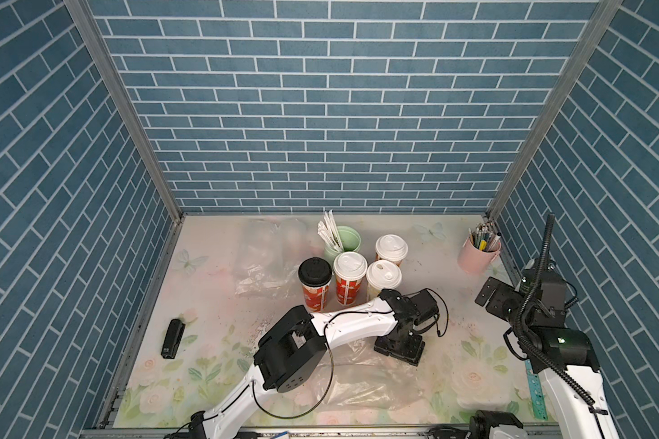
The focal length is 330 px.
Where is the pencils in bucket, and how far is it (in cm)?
(486, 237), 96.6 cm
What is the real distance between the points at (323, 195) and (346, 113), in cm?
32.7
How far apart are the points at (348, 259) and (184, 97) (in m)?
0.644
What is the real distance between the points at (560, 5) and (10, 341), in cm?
133.1
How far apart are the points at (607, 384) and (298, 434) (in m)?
0.732
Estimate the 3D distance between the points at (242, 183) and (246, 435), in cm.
77.3
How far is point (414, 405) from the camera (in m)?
0.820
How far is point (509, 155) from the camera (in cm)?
107.4
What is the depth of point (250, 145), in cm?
104.9
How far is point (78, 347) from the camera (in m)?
0.764
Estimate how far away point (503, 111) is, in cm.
96.5
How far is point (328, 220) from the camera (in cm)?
95.6
